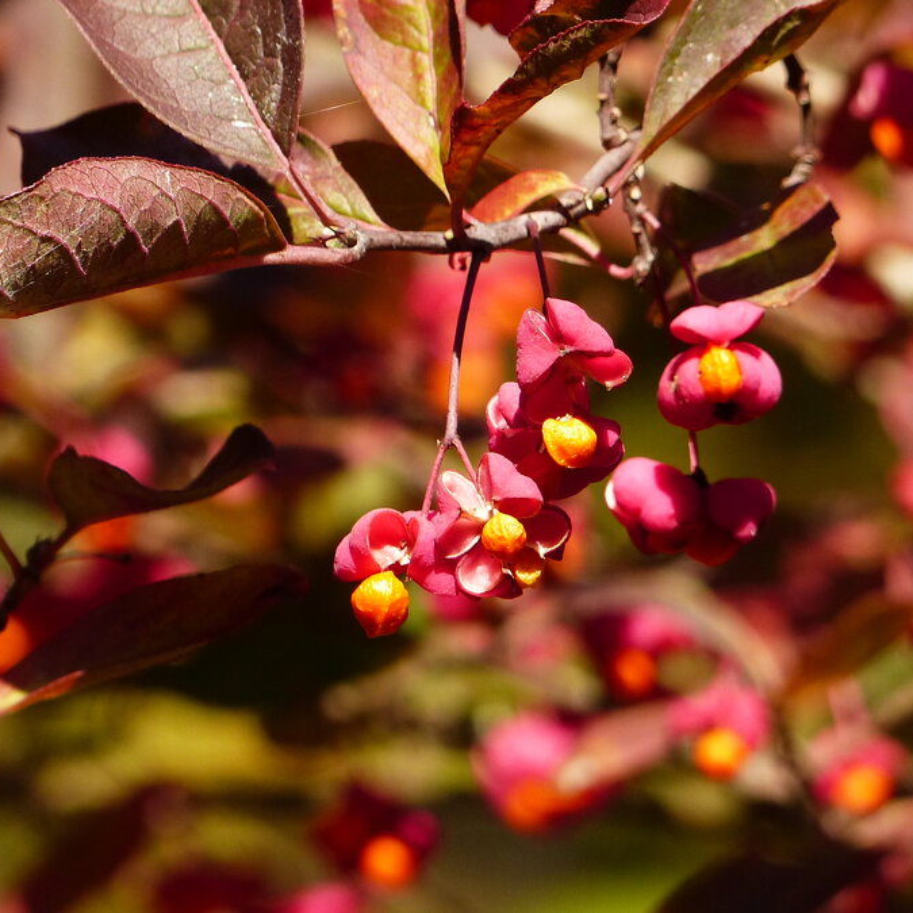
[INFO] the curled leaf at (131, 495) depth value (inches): 5.7
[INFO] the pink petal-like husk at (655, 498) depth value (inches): 5.6
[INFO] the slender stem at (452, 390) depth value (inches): 5.2
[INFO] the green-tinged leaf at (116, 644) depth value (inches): 5.7
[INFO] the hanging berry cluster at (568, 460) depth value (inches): 5.1
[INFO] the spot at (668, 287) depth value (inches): 5.7
